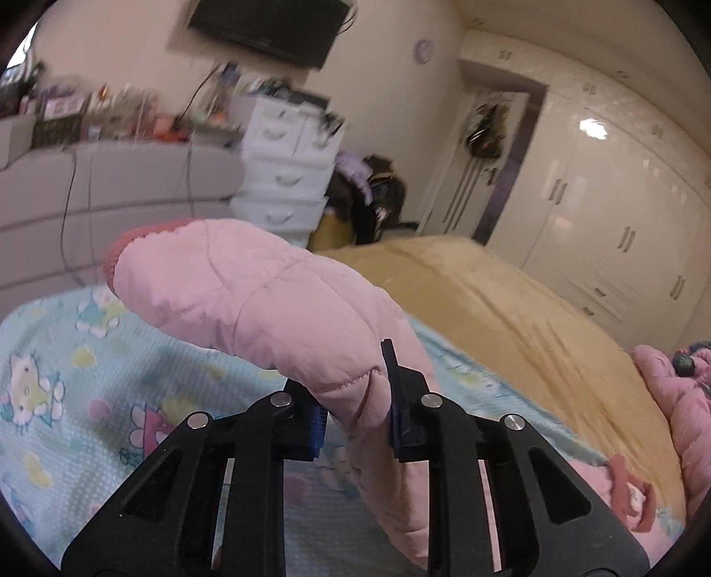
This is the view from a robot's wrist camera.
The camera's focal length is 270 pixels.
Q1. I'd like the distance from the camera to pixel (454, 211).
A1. 2.78 meters

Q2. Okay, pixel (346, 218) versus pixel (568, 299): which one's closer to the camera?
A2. Pixel (346, 218)

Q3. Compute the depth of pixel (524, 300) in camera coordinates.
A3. 0.90 meters

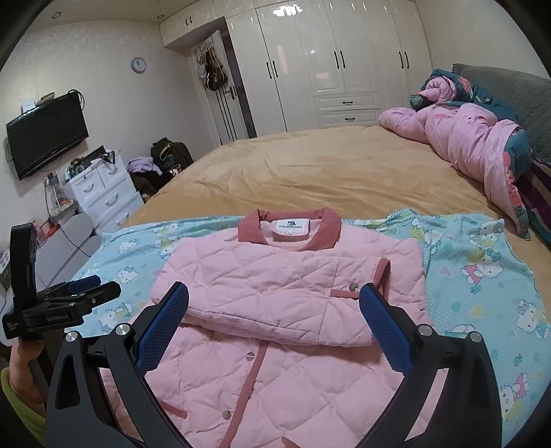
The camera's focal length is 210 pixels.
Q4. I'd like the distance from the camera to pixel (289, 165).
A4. 0.91 meters

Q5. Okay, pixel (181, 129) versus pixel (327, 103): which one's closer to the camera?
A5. Pixel (327, 103)

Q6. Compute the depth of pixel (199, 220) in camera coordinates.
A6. 0.66 meters

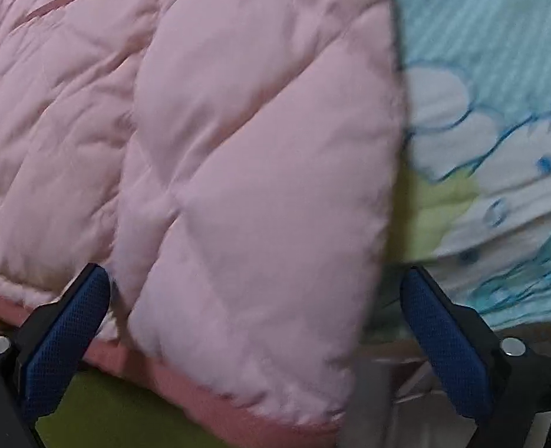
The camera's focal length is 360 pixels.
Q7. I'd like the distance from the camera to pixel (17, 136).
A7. 0.13 meters

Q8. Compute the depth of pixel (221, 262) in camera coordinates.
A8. 0.10 meters

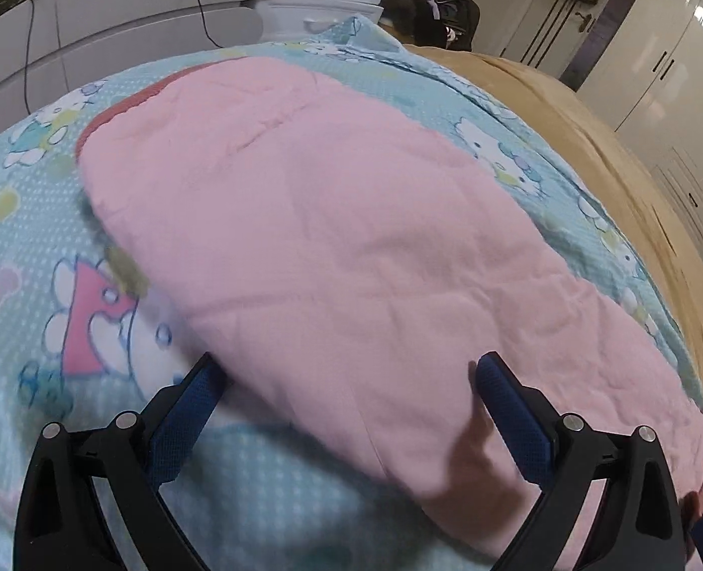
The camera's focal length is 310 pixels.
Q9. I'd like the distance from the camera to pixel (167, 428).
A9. 0.07 meters

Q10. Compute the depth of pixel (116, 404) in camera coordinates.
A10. 0.08 meters

